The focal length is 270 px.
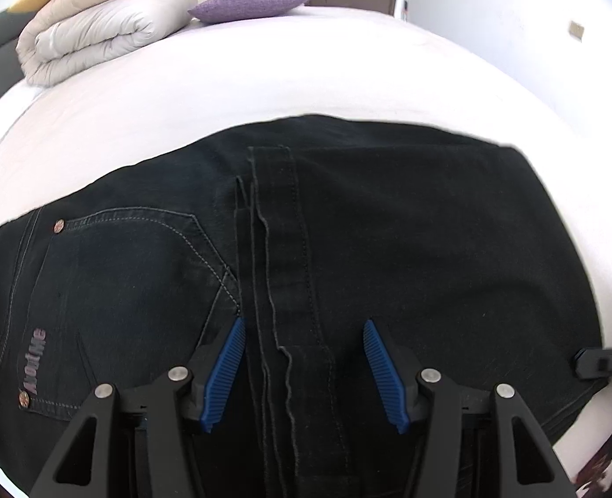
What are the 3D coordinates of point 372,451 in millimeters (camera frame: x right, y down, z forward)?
(28, 83, 87)

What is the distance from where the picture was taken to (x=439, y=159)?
0.518ft

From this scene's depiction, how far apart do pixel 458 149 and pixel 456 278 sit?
10.2 centimetres

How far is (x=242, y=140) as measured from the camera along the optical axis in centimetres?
16.5

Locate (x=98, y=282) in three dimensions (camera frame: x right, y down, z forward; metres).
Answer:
(-0.113, 0.017, 0.114)

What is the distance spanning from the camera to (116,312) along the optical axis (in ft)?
0.355

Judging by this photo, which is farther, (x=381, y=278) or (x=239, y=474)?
(x=381, y=278)

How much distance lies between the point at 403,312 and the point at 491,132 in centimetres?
25.6

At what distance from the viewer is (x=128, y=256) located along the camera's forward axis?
122 mm

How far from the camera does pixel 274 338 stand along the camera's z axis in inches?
4.15

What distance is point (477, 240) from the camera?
136 millimetres

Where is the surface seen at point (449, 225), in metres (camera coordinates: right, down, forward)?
(0.081, -0.013, 0.138)

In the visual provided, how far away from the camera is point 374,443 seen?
88 millimetres

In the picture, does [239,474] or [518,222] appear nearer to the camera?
[239,474]

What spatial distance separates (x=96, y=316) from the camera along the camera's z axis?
0.349 ft

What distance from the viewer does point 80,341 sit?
100 millimetres

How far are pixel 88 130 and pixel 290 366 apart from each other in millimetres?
363

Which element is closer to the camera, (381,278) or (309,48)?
(381,278)

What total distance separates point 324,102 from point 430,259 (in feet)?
0.625

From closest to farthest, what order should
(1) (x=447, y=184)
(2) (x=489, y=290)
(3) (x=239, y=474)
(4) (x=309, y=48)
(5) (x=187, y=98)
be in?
(3) (x=239, y=474)
(2) (x=489, y=290)
(1) (x=447, y=184)
(5) (x=187, y=98)
(4) (x=309, y=48)

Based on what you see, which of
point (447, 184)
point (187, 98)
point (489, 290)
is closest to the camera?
point (489, 290)

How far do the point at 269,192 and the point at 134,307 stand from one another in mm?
89

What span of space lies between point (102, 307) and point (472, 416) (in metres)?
0.162
